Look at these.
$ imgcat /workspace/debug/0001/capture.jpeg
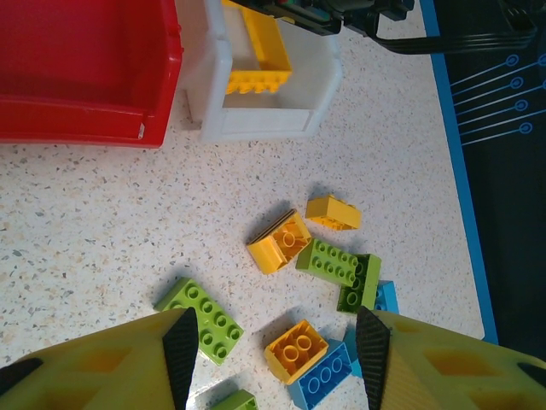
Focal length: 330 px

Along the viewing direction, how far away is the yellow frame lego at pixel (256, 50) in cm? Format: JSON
{"answer_cm": 32.0}
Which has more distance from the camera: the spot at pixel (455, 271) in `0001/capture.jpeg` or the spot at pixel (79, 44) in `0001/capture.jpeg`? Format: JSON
{"answer": "spot at pixel (455, 271) in `0001/capture.jpeg`"}
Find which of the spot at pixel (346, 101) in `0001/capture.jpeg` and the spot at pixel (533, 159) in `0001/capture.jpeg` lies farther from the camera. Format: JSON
{"answer": "spot at pixel (533, 159) in `0001/capture.jpeg`"}
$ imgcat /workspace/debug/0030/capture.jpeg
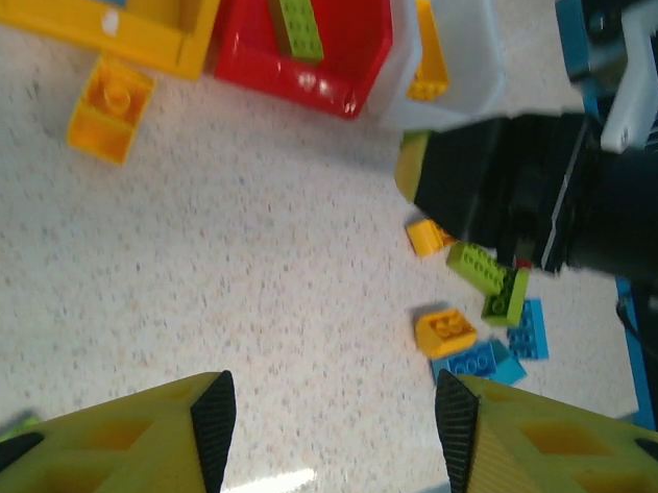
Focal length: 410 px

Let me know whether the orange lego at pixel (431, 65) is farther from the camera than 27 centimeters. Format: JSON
{"answer": true}
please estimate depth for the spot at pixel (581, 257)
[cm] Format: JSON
{"answer_cm": 16.8}
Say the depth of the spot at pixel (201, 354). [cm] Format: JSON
{"answer_cm": 26.8}
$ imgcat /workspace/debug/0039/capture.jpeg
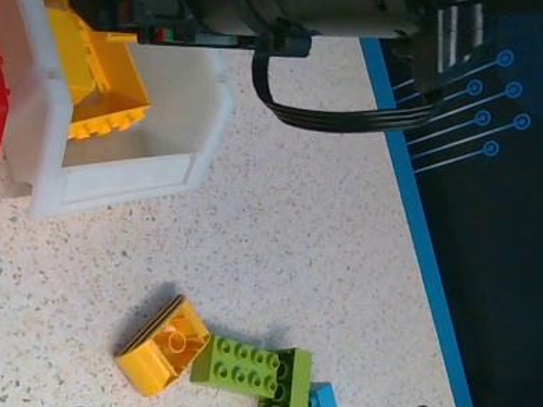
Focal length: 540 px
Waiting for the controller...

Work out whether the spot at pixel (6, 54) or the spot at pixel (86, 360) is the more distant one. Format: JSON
{"answer": "spot at pixel (86, 360)"}
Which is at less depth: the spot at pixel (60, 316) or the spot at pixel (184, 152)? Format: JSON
{"answer": "spot at pixel (60, 316)"}
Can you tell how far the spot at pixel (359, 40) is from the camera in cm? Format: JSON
{"answer_cm": 65.2}
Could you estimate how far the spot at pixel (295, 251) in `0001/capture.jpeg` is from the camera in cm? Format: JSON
{"answer_cm": 30.0}
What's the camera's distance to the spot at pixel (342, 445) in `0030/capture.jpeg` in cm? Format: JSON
{"answer_cm": 31.1}
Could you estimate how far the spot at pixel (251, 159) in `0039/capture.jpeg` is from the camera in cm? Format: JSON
{"answer_cm": 45.2}
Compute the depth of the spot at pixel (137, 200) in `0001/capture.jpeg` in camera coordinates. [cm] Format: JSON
{"answer_cm": 24.7}
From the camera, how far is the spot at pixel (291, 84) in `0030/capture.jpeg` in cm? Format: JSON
{"answer_cm": 30.2}
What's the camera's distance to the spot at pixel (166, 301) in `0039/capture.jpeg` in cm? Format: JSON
{"answer_cm": 35.2}
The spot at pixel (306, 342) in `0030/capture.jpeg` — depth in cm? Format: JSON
{"answer_cm": 31.0}
